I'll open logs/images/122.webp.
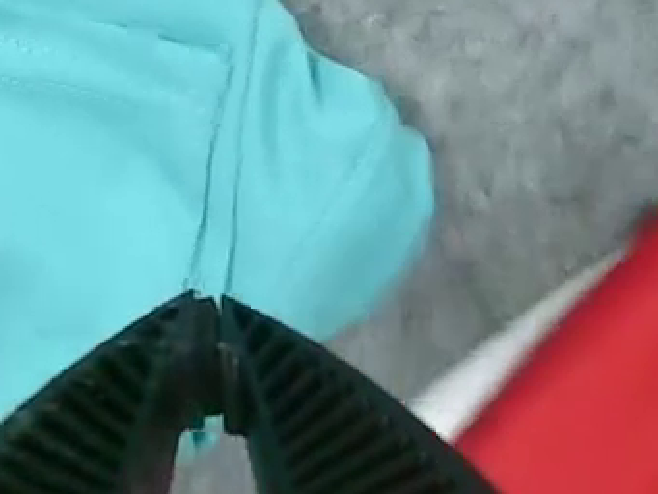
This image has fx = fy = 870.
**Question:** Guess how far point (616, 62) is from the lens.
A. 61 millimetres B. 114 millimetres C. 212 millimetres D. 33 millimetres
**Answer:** C

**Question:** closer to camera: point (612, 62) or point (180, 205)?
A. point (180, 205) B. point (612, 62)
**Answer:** A

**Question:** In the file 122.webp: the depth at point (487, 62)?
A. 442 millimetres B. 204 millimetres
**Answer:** B

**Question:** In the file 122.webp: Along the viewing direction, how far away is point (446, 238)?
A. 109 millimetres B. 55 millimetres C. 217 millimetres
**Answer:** C

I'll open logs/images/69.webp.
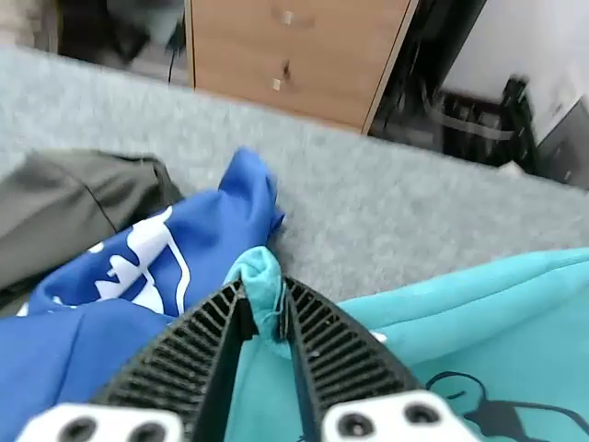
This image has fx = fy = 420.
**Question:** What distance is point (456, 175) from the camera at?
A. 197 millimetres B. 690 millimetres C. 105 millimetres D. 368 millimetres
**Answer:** D

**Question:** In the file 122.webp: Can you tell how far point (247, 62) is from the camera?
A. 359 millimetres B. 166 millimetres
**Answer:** B

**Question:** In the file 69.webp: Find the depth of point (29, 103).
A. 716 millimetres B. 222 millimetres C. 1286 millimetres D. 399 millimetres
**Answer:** D

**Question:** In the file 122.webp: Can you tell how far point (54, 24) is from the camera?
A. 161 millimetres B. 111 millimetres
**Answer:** A

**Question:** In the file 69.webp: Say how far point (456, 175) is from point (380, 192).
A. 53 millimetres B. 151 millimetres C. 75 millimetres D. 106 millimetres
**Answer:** C

